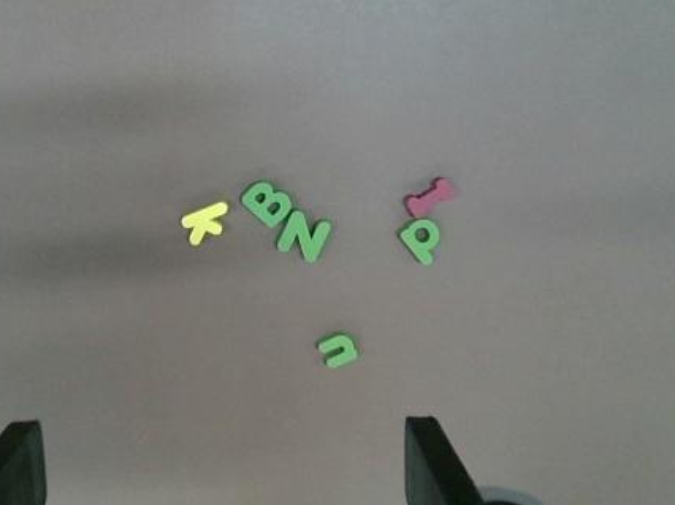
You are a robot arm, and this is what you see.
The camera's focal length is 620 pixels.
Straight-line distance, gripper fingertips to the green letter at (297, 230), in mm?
271
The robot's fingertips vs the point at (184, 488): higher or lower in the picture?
higher
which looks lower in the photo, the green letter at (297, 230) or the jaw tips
the jaw tips
